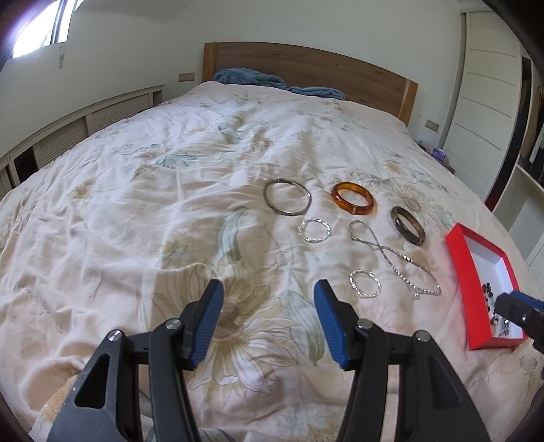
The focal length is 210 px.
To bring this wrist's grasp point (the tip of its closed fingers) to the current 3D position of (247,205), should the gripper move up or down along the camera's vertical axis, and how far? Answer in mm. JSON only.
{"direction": "up", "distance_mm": 63}

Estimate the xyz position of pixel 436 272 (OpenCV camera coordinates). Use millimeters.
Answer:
(234, 62, 218)

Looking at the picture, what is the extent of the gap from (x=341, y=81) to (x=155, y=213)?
1.741 meters

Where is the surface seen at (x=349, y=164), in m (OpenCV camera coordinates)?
(0.181, -0.145, 0.429)

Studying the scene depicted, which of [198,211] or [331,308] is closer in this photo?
[331,308]

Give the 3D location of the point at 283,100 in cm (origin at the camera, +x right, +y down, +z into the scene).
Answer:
(8.1, -73.3, 102.7)

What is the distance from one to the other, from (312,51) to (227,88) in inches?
31.35

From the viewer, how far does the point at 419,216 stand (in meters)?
0.308

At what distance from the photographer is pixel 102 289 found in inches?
5.29

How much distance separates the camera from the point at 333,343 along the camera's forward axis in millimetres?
75

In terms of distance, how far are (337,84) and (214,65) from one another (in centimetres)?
103.6

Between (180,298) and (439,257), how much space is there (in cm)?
34.5

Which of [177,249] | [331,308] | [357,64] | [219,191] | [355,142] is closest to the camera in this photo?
[331,308]

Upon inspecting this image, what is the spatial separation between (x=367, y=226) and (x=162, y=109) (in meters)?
1.031

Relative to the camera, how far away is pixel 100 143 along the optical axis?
17.28 inches

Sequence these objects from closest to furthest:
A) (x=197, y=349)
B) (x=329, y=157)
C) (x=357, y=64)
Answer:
(x=197, y=349) → (x=329, y=157) → (x=357, y=64)

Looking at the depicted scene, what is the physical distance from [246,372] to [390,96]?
1978mm

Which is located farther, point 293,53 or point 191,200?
point 293,53

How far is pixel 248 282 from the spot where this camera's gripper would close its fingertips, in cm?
6.0

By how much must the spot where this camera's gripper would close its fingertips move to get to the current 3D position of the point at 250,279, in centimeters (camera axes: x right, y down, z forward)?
(-1.7, 1.2, 5.9)

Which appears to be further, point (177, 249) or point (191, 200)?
point (191, 200)

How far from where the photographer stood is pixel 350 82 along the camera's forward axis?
4.225 feet

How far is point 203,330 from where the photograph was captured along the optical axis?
0.078 m

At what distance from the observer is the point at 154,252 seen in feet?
0.553

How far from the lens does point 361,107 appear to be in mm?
1110

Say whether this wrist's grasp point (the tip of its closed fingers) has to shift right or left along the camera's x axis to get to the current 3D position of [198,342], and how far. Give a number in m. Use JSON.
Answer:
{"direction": "left", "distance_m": 0.027}

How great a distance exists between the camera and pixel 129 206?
21.6 cm
